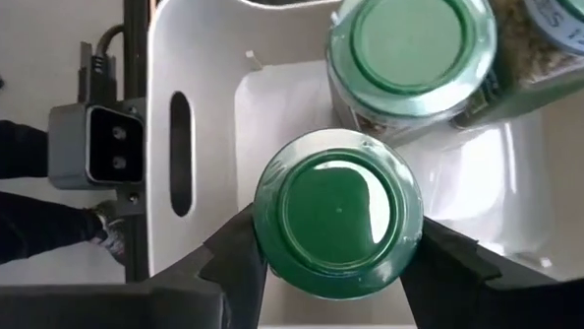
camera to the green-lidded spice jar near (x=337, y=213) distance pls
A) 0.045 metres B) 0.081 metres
B
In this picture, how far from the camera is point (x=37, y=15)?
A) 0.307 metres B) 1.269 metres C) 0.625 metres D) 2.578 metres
B
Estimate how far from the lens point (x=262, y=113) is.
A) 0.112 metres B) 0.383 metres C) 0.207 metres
C
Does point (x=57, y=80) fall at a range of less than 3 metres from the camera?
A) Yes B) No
A
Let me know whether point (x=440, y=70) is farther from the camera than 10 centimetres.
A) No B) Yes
A
